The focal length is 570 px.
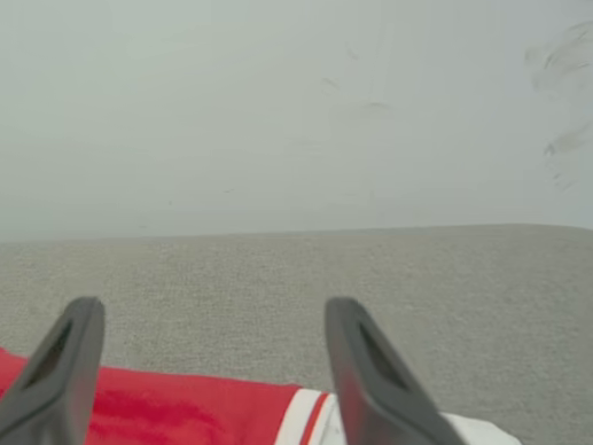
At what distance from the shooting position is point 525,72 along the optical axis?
0.637 meters

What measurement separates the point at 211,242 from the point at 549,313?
0.851 ft

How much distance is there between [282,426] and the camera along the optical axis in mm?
240

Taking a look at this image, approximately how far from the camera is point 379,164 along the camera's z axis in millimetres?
662

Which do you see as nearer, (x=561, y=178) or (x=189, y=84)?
(x=189, y=84)

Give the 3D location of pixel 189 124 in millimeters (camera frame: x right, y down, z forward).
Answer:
(-118, -109, 624)

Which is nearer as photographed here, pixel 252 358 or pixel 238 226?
pixel 252 358

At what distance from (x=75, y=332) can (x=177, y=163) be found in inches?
22.31

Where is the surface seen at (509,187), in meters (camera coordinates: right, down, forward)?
(0.239, -0.038, 0.687)

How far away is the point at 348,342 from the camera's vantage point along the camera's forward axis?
96 millimetres

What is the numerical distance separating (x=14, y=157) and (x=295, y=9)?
350 mm

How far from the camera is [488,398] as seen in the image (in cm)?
31.3

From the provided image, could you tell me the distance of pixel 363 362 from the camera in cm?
9.2

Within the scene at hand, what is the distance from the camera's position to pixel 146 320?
36.2 cm

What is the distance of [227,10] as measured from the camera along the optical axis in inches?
23.06

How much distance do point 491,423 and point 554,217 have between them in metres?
0.466

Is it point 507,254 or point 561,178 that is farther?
point 561,178

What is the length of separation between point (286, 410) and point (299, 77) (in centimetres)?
43.8

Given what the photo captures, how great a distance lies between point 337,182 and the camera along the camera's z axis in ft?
2.189

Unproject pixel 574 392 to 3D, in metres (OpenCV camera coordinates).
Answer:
(0.151, 0.094, 0.322)

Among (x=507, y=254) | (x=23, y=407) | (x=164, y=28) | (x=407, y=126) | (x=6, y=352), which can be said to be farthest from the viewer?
(x=407, y=126)

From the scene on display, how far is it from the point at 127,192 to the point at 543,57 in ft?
1.525

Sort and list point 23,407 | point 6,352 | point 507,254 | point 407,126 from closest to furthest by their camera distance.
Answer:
point 23,407
point 6,352
point 507,254
point 407,126
